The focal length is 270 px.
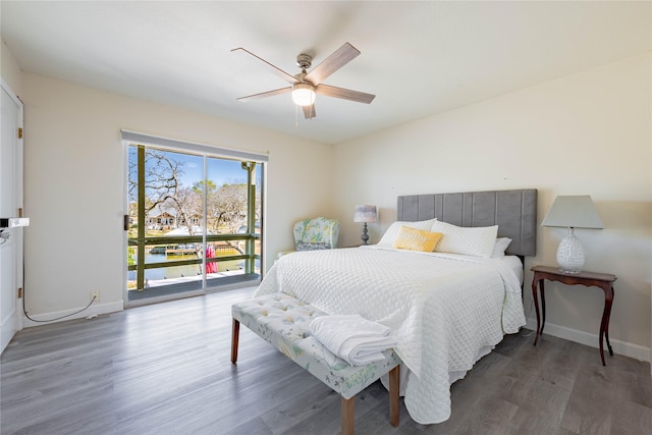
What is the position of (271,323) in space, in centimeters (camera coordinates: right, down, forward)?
(-35, 68, 173)

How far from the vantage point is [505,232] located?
2.88 m

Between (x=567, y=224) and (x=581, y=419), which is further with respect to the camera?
(x=567, y=224)

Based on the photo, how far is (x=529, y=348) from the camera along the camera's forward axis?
2363mm

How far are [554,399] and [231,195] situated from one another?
4591mm

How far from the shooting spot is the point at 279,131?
448 cm

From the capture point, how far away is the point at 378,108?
3422 millimetres

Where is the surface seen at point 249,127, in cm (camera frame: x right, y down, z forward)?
(-119, -139, 418)

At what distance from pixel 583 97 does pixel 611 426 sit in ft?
8.54

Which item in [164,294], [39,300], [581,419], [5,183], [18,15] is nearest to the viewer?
[581,419]

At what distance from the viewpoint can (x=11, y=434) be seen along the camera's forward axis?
138cm

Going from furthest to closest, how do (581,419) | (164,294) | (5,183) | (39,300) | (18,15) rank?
(164,294) > (39,300) > (5,183) > (18,15) > (581,419)

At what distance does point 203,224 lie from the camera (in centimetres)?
393

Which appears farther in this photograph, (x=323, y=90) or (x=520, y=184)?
(x=520, y=184)

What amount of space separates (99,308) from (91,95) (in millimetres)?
2367

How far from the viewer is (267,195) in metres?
4.43

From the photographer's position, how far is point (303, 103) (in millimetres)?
2291

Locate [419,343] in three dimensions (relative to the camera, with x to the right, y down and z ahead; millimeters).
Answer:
(497, 673, 1438)

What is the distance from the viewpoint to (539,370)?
79.8 inches

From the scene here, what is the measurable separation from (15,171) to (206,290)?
2.34 metres

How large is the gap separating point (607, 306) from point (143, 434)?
3238mm

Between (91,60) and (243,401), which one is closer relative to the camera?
(243,401)

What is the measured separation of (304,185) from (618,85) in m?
3.91
